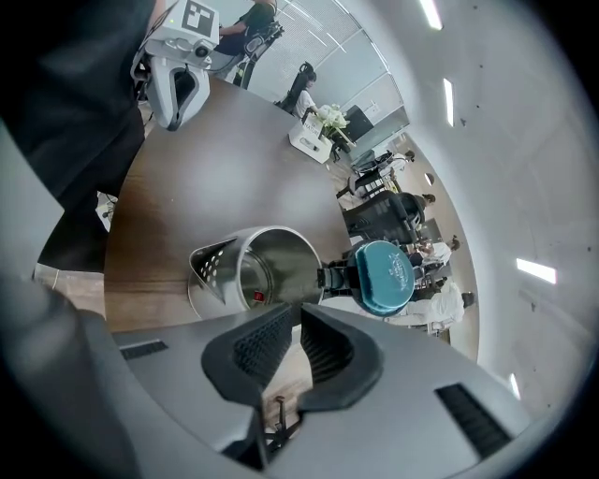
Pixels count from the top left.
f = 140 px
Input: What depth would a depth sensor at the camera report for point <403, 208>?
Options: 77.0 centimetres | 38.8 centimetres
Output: 77.0 centimetres
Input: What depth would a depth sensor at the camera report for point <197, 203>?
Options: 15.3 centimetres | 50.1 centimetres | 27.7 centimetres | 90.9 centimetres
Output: 27.7 centimetres
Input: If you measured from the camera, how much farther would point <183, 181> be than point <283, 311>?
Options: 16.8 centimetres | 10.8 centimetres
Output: 16.8 centimetres
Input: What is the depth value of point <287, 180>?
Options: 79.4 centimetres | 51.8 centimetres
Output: 51.8 centimetres
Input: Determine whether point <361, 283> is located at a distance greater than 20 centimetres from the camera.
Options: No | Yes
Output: No
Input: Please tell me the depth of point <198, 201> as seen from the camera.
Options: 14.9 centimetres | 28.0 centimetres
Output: 28.0 centimetres
